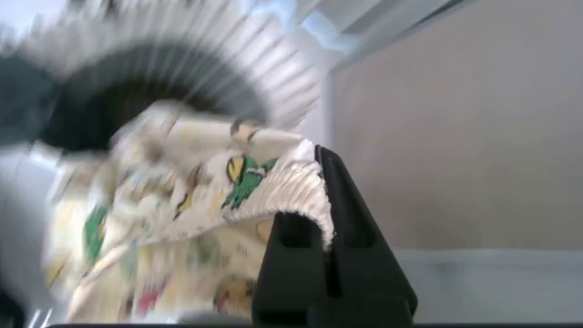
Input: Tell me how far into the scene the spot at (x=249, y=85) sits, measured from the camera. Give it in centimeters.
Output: 69.8 cm
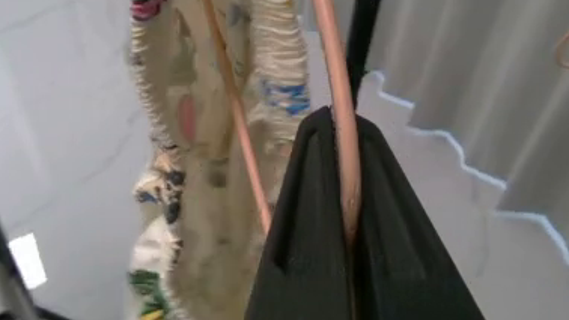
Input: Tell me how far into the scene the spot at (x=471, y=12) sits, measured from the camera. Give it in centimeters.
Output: 136.4 cm
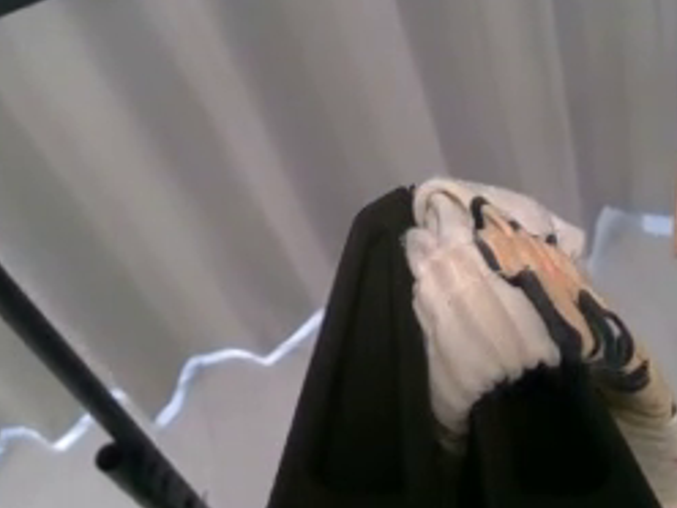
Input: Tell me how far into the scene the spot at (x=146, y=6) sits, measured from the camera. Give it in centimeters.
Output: 110.5 cm
